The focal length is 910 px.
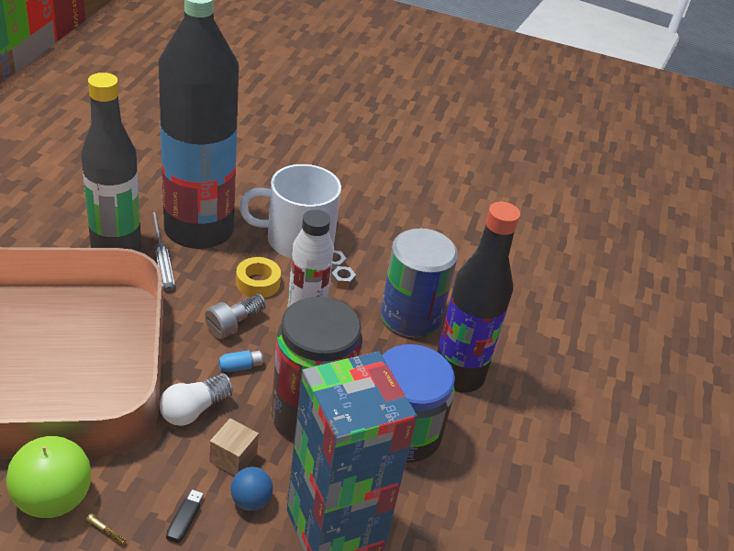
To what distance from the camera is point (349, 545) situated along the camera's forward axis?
80.4cm

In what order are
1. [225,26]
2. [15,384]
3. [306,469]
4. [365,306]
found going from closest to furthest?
[306,469], [15,384], [365,306], [225,26]

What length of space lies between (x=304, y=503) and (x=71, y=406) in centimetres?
28.0

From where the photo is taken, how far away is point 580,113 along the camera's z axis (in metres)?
1.491

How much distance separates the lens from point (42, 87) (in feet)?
4.437

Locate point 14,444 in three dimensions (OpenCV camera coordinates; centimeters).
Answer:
(-33.2, 15.9, 85.3)

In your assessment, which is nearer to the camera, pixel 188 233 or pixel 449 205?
pixel 188 233

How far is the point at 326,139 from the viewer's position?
1.343m

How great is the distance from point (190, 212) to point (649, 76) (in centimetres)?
93.4

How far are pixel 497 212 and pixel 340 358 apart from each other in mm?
205

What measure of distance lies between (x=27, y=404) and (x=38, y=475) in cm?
14.6

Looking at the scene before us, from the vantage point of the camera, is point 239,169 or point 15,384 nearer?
point 15,384

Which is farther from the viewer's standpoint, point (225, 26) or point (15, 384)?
point (225, 26)

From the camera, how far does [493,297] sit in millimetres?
909

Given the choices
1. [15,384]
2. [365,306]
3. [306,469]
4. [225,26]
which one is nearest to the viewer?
[306,469]

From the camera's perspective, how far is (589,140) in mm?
1432

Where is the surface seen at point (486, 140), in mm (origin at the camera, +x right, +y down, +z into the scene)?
(184, -207, 1393)

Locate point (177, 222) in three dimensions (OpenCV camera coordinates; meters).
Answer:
(-0.231, -0.064, 1.105)

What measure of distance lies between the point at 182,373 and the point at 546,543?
414mm

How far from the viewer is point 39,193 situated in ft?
3.833

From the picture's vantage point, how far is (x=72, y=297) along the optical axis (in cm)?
103.3

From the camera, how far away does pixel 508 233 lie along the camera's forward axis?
872 millimetres

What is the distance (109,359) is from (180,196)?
0.219 meters
